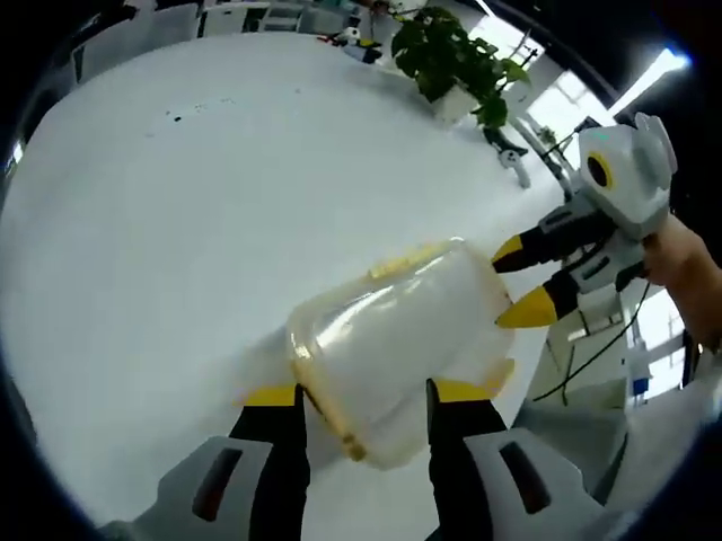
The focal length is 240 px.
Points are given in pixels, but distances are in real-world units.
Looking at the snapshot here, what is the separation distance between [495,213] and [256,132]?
1.405ft

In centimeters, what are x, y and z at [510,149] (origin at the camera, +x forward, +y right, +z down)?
(59.7, 46.2, -39.4)

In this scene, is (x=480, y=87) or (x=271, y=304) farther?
(x=480, y=87)

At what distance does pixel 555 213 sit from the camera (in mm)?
163

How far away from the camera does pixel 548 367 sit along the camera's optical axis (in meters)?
1.642

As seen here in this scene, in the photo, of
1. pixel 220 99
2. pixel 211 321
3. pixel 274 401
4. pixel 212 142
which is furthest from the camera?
pixel 220 99

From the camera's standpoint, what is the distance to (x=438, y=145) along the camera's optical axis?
0.424 meters

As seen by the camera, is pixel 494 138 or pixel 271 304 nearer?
pixel 271 304

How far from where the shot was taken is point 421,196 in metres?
0.318

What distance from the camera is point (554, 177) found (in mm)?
1162

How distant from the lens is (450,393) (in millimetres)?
89

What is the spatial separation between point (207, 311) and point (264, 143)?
8.12 inches

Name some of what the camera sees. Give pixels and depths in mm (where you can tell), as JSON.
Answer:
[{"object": "yellow latch", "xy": [319, 397]}, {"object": "potted plant", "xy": [451, 68]}, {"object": "clear plastic food container", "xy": [395, 338]}, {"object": "white table", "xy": [169, 225], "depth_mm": 160}]

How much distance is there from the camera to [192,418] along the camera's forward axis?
0.114m

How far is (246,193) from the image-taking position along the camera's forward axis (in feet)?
0.681

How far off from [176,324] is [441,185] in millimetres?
389

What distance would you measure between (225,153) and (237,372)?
0.229 meters

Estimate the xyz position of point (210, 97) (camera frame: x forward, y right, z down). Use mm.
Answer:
(239, -247, -274)
